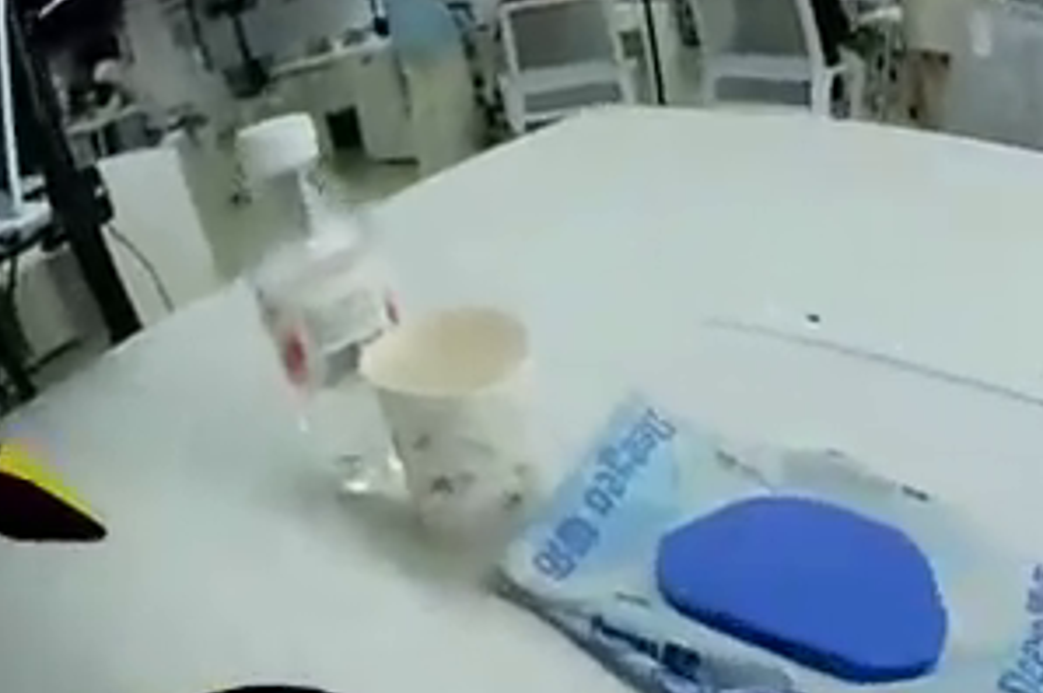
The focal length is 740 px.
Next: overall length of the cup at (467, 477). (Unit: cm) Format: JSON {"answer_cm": 9.3}
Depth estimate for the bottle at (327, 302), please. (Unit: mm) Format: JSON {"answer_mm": 296}
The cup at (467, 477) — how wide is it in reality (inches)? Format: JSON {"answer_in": 2.1}
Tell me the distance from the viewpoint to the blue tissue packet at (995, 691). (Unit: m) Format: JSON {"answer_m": 0.153}
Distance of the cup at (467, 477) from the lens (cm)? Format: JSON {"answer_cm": 28.3}
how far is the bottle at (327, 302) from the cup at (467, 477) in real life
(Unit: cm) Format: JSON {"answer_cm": 9.1}
